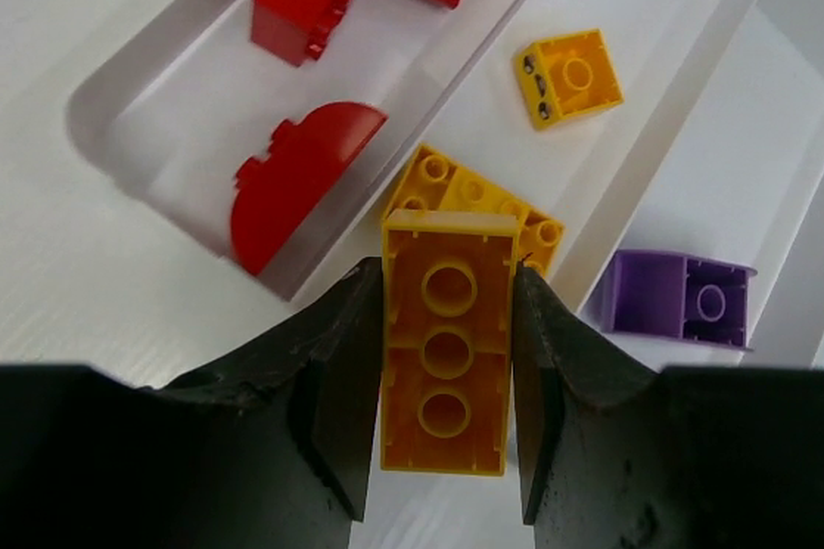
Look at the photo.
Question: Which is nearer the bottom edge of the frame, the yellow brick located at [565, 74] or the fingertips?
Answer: The fingertips are closer to the bottom edge than the yellow brick located at [565, 74].

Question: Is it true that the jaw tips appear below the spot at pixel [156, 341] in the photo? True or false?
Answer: False.

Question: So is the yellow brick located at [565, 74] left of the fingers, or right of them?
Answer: The answer is right.

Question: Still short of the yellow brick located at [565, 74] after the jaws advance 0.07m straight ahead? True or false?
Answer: true

